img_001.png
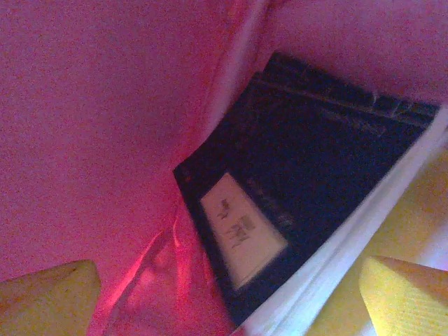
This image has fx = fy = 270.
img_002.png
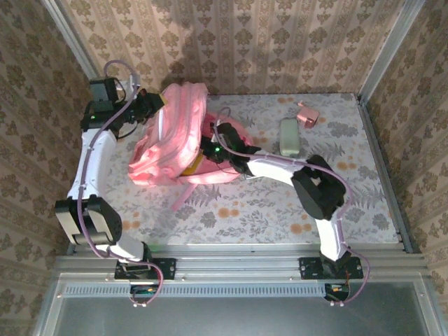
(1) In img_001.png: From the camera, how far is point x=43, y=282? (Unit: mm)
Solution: 74
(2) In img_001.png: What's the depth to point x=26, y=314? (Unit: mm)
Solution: 62
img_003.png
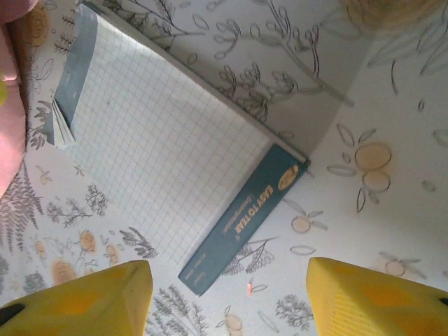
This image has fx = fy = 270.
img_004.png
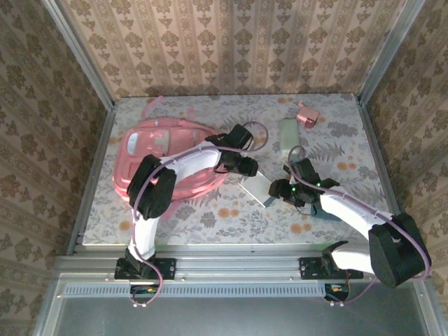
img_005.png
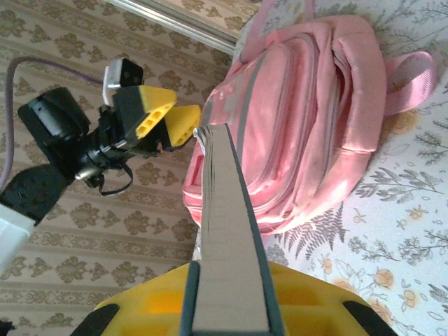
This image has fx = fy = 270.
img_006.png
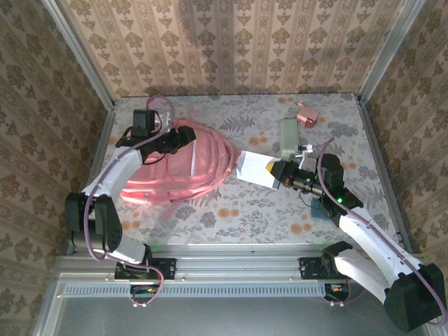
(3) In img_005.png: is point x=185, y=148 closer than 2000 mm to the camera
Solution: yes
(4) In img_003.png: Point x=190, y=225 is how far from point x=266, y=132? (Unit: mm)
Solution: 69
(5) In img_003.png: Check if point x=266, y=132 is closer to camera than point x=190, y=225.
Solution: yes
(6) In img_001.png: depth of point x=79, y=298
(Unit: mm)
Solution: 82
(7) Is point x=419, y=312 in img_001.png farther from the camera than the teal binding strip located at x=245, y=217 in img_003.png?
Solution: no
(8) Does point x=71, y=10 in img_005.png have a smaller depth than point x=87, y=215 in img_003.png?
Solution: no
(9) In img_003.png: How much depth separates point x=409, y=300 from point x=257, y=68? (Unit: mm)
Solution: 58
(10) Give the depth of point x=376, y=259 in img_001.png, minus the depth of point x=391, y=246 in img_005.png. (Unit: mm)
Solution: -182
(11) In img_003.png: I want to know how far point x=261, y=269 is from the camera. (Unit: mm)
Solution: 139
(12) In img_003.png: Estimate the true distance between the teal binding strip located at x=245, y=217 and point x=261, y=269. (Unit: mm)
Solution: 30
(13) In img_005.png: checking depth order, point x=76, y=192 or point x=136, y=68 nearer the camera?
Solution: point x=136, y=68
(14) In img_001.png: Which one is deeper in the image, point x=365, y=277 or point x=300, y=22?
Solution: point x=300, y=22
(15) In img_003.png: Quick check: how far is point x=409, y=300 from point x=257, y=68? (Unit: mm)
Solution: 100
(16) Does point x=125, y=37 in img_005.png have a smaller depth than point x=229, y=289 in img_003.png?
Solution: no
